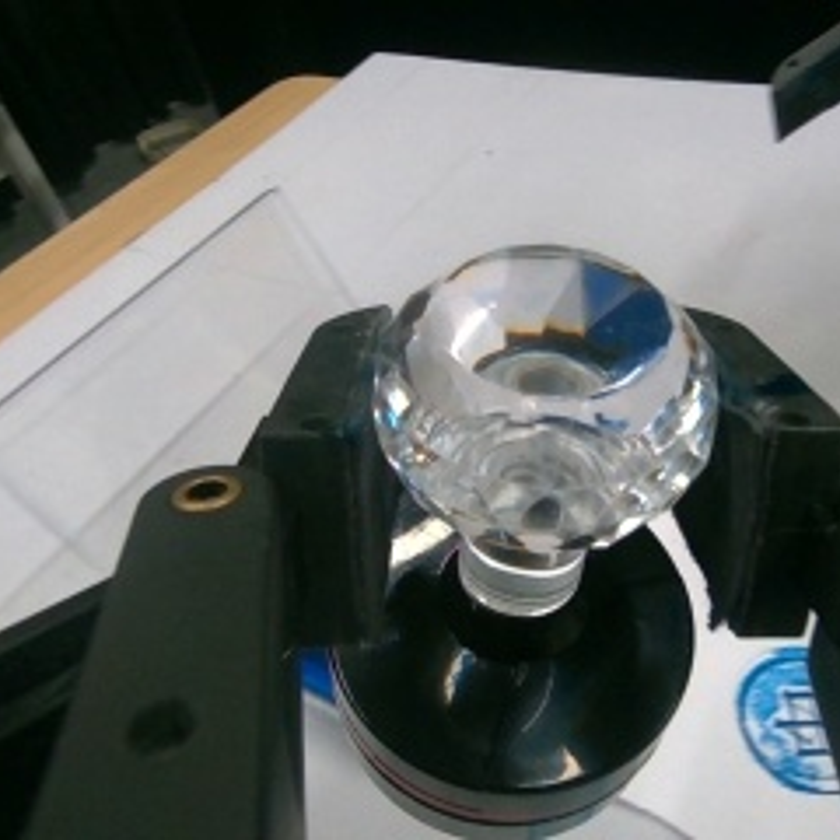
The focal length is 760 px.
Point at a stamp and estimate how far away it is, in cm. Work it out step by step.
Position in the image: (778, 708)
Opposite edges: (766, 659), (798, 788)
Size in the image = √((798 - 766)² + (788 - 659)²) = 133 px
Actual size ≈ 3.6 cm
Depth = focal length × actual size / size in the image = 760 × 3.6 / 133 = 20.6 cm
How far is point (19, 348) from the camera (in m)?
0.385
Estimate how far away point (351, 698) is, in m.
0.104
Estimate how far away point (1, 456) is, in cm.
21.0
